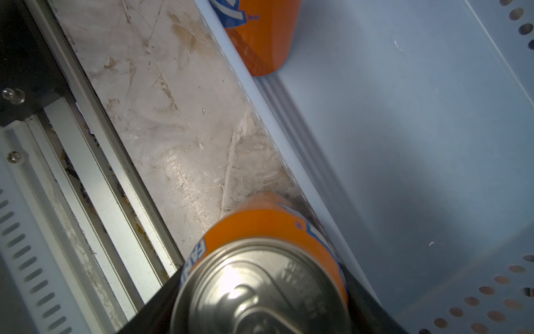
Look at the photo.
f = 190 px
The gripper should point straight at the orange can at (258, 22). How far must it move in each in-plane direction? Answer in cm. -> left 0.4 centimeters, up 10.9 centimeters
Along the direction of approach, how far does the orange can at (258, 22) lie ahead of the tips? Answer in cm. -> around 7.2 centimeters
